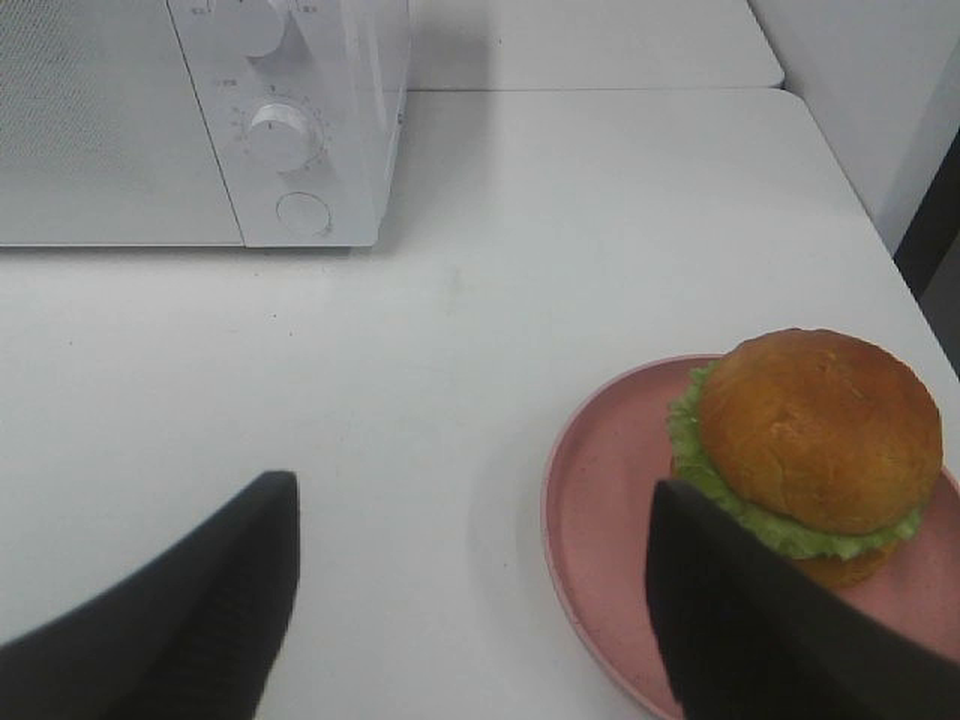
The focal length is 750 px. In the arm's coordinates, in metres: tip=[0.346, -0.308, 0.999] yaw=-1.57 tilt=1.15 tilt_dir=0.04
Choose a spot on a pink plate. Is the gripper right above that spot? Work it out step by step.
Pink plate: pixel (600, 495)
Spot straight below the gripper: below the image
Offset right in the image ≈ 0.050 m
Offset up in the image ≈ 0.151 m
Image right, in the arm's axes = (cos(yaw), sin(yaw)) = (cos(-1.57), sin(-1.57)) = (0.001, -1.000)
Image up, in the arm's axes = (-sin(yaw), cos(yaw)) = (1.000, 0.001)
Move = offset right × image right + offset up × image up = 0.050 × (0.001, -1.000) + 0.151 × (1.000, 0.001) = (0.151, -0.050) m
Target = tip + move = (0.346, -0.308) + (0.151, -0.050) = (0.497, -0.358) m
Length of the move = √(0.151² + (-0.050)²) = 0.159 m
Lined up (within 0.02 m)? 0.159 ≥ 0.02, so no
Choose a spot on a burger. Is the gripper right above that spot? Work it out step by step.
Burger: pixel (819, 428)
Spot straight below the gripper: below the image
Offset right in the image ≈ 0.135 m
Offset up in the image ≈ 0.130 m
Image right, in the arm's axes = (cos(yaw), sin(yaw)) = (cos(-1.57), sin(-1.57)) = (0.001, -1.000)
Image up, in the arm's axes = (-sin(yaw), cos(yaw)) = (1.000, 0.001)
Move = offset right × image right + offset up × image up = 0.135 × (0.001, -1.000) + 0.130 × (1.000, 0.001) = (0.130, -0.135) m
Target = tip + move = (0.346, -0.308) + (0.130, -0.135) = (0.476, -0.443) m
Length of the move = √(0.130² + (-0.135)²) = 0.187 m
Lined up (within 0.02 m)? 0.187 ≥ 0.02, so no
